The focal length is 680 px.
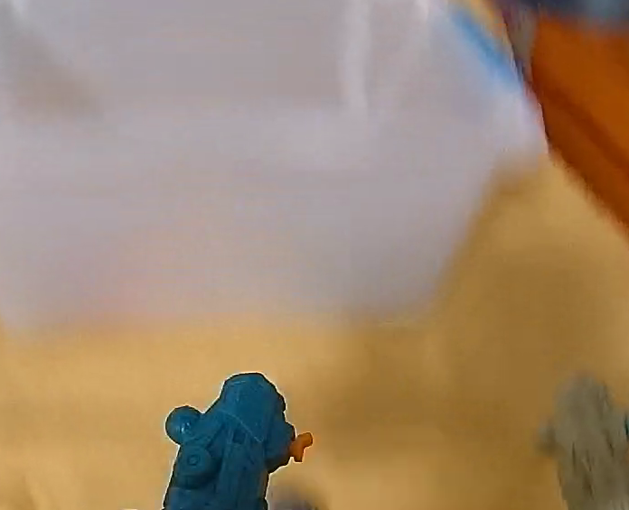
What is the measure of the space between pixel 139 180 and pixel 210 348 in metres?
0.108

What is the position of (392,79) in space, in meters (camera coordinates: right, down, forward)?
(0.051, -0.112, 0.419)

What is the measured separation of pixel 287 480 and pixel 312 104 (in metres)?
0.251

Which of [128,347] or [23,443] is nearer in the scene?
[23,443]

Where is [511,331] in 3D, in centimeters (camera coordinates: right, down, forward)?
(11.1, 4.0, 36.6)

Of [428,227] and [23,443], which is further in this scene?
[428,227]

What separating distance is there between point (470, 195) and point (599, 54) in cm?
28.6

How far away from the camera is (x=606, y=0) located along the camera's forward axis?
56.8cm

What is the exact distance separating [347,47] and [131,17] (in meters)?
0.132

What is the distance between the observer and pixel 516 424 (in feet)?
1.041

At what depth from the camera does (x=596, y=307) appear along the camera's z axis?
382 mm

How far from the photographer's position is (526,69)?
572mm

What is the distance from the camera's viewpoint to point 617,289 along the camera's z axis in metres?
0.392

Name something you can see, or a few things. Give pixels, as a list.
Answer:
- clear plastic bin (205, 159)

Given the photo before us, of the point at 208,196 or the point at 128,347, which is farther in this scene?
the point at 128,347

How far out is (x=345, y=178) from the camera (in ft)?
0.931

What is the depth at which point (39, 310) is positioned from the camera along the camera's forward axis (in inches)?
12.45

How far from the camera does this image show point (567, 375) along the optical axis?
34.4cm
